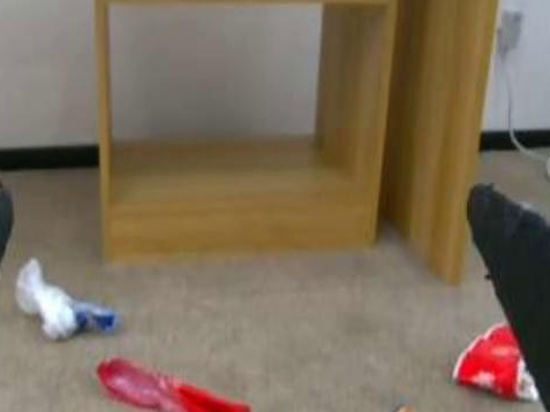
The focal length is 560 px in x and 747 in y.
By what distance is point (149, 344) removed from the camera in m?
0.895

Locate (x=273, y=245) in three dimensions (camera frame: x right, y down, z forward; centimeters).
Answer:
(-0.6, 6.4, 119.2)

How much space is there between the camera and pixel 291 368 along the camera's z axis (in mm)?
882

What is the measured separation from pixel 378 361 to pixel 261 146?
0.648 metres

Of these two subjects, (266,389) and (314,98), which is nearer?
(266,389)

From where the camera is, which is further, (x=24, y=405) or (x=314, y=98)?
(x=314, y=98)

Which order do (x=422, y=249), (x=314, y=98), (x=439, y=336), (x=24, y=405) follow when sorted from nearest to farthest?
1. (x=24, y=405)
2. (x=439, y=336)
3. (x=422, y=249)
4. (x=314, y=98)

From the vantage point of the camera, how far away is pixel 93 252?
3.689 ft

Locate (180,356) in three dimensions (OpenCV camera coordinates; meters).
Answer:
(-0.154, 0.182, 0.881)

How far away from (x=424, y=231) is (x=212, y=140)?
0.579 m

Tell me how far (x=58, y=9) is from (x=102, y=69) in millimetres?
515

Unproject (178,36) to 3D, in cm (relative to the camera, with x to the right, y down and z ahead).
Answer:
(-26.8, -35.0, 149.9)

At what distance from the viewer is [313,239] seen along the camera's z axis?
1210 mm

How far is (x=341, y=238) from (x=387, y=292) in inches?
6.49

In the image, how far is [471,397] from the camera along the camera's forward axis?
87.1cm

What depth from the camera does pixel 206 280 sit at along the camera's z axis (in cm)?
107.7

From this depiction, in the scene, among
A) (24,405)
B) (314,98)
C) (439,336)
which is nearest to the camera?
(24,405)

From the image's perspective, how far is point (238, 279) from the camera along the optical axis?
1.087m

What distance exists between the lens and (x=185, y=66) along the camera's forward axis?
59.94 inches

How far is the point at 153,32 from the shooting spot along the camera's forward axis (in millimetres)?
1480

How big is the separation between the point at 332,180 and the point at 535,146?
0.914 metres

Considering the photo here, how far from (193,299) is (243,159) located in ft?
1.421

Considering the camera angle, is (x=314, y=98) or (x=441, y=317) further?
(x=314, y=98)
